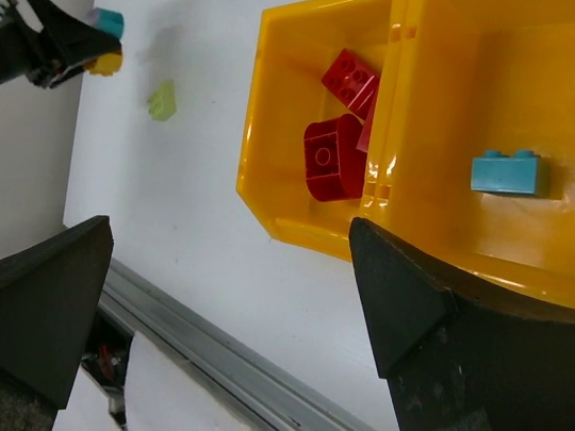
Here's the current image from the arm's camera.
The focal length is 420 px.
viewer distance to the red bricks located at x=338, y=149 - 294 mm.
the teal brick located at x=510, y=175 est. width - 22 mm.
depth reading for the teal brick located at x=510, y=175 - 221 mm.
